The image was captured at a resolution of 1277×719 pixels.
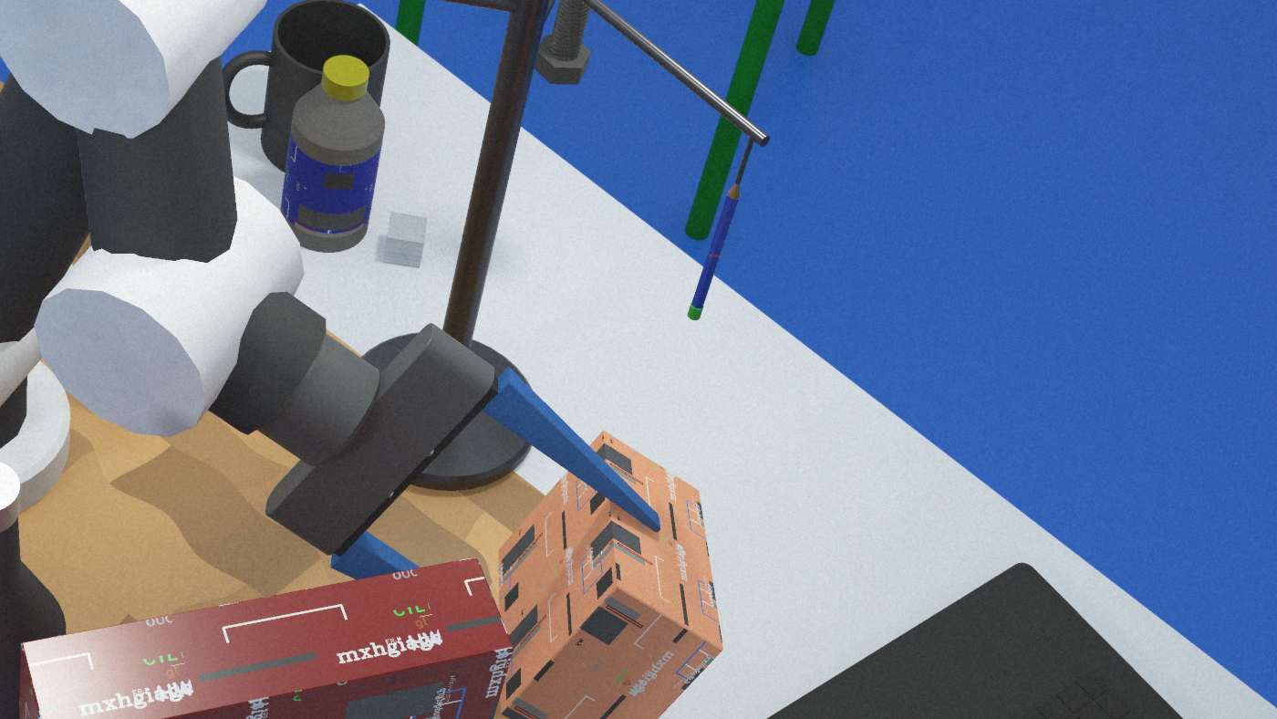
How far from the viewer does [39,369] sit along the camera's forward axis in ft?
4.691

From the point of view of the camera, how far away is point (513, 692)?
48.02 inches

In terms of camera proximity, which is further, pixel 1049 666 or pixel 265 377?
pixel 1049 666

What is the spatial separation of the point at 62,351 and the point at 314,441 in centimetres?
13.3

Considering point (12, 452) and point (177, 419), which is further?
point (12, 452)

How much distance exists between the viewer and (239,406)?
1.167 metres

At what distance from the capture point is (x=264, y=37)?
2.668 meters

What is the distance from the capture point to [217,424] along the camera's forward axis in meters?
1.474

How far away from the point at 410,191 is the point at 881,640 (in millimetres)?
472

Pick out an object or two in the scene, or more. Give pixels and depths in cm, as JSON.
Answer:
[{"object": "bottle", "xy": [333, 159], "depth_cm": 152.8}, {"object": "pencil", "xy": [714, 253], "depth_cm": 122.1}]

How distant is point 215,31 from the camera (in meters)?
1.097

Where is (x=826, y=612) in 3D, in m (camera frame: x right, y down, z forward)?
(0.120, 0.162, 1.476)

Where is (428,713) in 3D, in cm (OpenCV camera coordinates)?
(-9.7, 16.4, 106.7)

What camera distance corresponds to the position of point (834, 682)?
56.13 inches

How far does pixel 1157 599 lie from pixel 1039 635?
942 millimetres

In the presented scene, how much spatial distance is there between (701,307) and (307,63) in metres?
0.515

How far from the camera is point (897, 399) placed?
249.4 centimetres
